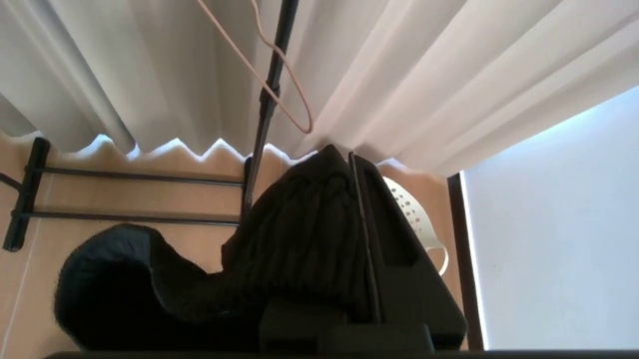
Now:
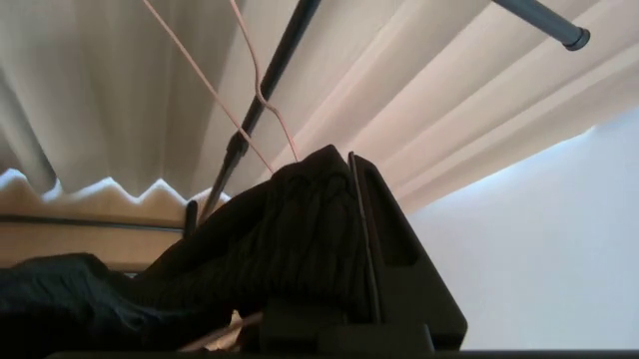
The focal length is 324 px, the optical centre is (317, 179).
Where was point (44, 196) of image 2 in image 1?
[128, 156]
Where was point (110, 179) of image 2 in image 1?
[177, 139]
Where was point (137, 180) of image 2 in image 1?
[198, 141]
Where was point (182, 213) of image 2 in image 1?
[241, 169]
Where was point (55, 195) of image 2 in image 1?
[136, 155]
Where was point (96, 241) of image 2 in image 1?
[169, 194]
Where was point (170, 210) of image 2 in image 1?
[230, 167]
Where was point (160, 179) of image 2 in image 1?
[220, 139]
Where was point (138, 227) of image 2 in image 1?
[203, 183]
